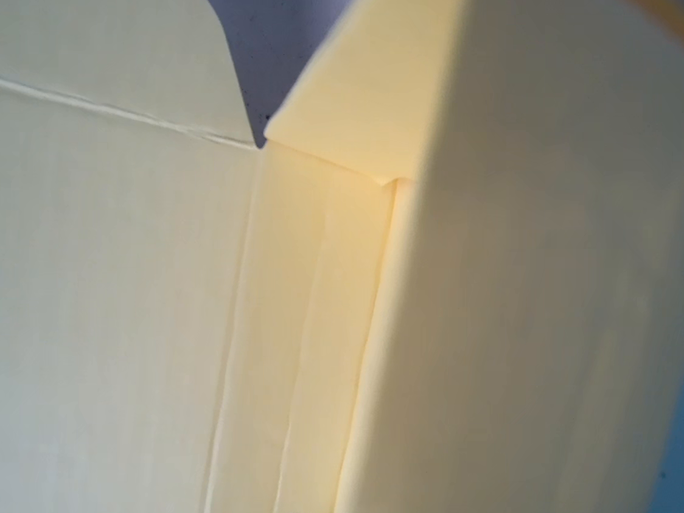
Question: what is distance of the spot at pixel 232,148 to the camera
Answer: I'd say 132 mm.

Question: how far apart the spot at pixel 9,432 and the spot at pixel 45,1
Answer: Somewhere around 110 mm.

Question: How far back from the lens is the spot at pixel 45,1?
Answer: I'd estimate 127 mm.

Question: What is the direct line distance between the spot at pixel 193,130 and the spot at pixel 114,462?
Answer: Approximately 96 mm.

Question: How far away does the spot at pixel 184,432 sit from the point where this was shot?
Answer: It's 131 mm away.

